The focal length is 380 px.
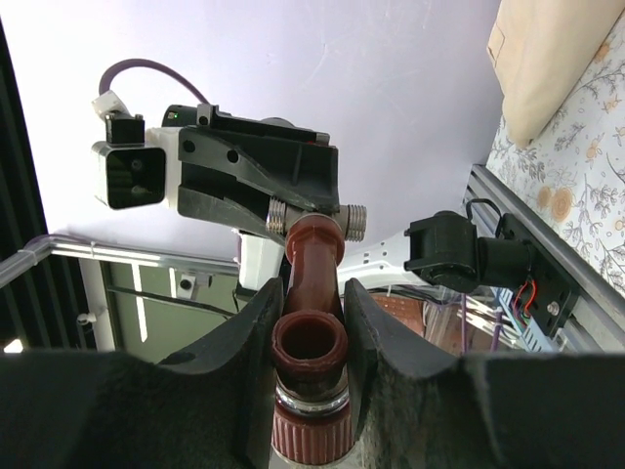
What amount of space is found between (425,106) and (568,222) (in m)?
0.363

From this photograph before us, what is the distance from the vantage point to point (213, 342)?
0.277 ft

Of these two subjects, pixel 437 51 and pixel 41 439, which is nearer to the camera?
pixel 41 439

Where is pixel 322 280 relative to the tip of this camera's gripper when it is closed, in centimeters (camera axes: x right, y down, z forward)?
(0.3, -0.3, -1.1)

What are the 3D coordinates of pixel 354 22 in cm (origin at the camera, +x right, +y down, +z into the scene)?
(6.6, -36.5, 64.2)

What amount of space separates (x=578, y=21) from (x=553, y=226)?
0.703 ft

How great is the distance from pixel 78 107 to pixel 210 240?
36.9 cm

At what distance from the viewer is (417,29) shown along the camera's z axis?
0.638 meters

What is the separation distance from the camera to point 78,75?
2.364 ft

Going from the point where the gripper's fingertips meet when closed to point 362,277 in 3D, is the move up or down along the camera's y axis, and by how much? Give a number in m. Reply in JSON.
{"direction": "down", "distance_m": 0.032}

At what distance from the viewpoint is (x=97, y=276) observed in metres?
2.579

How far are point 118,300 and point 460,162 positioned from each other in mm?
2749

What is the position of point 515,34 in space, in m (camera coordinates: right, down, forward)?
(0.266, -0.273, 0.504)

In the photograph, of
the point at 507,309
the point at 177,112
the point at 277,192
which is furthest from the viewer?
the point at 507,309

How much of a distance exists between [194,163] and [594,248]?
37.8cm

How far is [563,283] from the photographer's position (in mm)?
396

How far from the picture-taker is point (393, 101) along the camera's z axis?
694 mm

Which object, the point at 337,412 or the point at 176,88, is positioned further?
the point at 176,88

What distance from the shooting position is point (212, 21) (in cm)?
65.9

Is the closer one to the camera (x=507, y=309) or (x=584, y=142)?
(x=584, y=142)

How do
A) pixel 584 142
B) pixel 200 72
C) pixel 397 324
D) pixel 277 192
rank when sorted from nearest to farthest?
pixel 397 324
pixel 277 192
pixel 584 142
pixel 200 72

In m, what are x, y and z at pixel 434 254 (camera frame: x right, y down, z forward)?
(0.138, 0.018, 0.446)

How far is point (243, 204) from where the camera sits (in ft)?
0.770

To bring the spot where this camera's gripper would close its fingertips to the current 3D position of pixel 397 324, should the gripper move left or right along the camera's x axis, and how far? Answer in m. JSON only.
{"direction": "right", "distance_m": 0.021}

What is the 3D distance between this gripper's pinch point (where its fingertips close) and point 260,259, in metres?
0.344

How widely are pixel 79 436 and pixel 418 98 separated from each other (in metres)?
0.740

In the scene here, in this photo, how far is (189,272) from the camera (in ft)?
2.878
